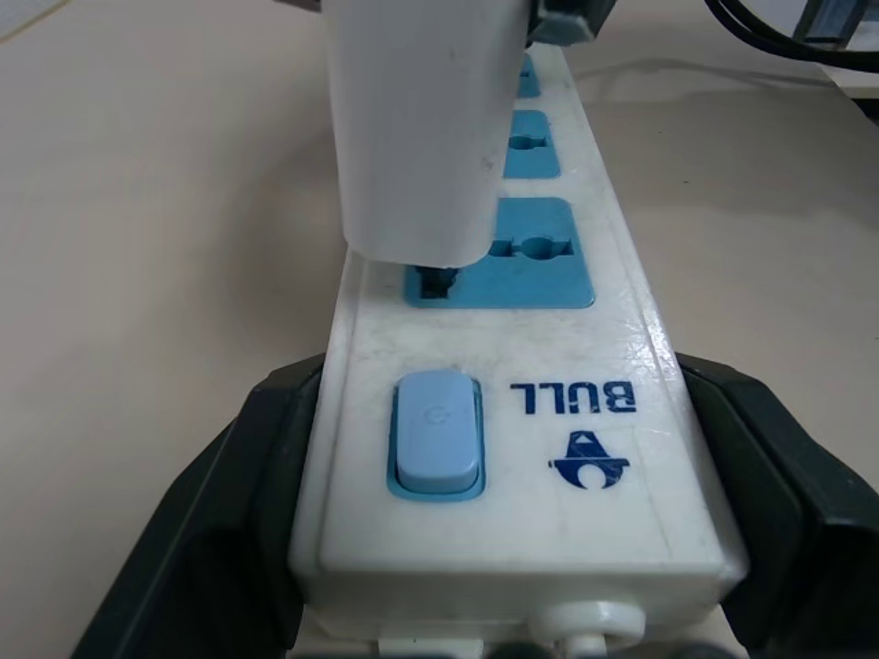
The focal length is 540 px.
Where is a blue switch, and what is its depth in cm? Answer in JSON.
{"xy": [434, 466], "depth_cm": 6.9}
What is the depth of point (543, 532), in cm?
6.6
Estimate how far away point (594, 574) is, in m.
0.063
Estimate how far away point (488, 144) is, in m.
0.069
